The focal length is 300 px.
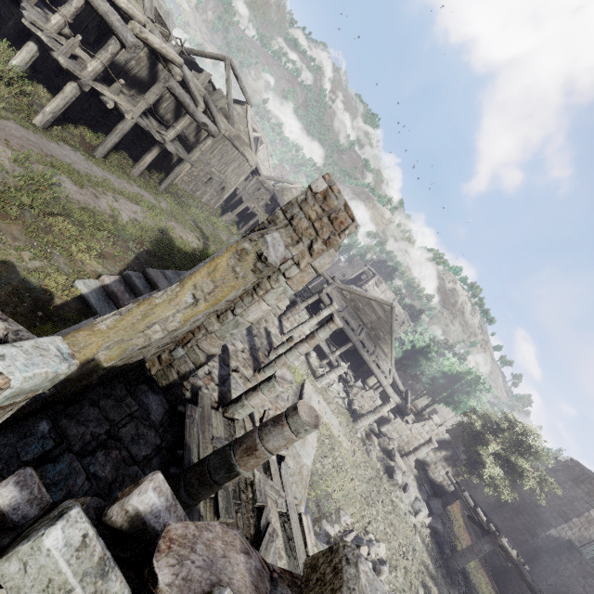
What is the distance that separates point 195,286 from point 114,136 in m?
12.3

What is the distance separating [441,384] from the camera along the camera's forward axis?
32.2 metres

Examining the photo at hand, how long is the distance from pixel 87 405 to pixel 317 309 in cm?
2089

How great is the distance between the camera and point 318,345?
25453 mm

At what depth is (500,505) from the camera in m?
25.9

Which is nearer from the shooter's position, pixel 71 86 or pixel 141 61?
pixel 71 86

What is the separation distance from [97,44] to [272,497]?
23.4m

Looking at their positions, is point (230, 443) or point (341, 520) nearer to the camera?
point (230, 443)

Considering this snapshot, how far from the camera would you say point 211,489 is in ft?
15.4

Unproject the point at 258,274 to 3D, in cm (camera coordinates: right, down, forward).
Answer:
(-72, -42, 552)

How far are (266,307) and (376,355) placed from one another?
744 inches

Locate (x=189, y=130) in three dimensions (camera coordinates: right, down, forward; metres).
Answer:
(-6.81, -10.58, 18.86)

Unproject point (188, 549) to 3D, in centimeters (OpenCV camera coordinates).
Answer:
(-58, 135, 158)

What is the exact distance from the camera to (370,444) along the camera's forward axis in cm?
1734

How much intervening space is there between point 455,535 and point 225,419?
20.3m

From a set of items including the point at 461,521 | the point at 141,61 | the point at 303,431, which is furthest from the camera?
the point at 461,521

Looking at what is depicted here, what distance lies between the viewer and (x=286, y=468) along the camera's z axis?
8.48 metres

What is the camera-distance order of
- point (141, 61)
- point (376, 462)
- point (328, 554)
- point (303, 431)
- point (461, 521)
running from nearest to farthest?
point (328, 554) → point (303, 431) → point (141, 61) → point (376, 462) → point (461, 521)

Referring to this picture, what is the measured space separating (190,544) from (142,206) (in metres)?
15.3

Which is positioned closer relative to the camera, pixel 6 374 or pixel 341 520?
pixel 6 374

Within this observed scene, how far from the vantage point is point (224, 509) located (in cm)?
587

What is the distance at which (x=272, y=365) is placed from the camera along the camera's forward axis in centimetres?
1163

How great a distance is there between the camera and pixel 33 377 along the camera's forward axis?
1.98 m
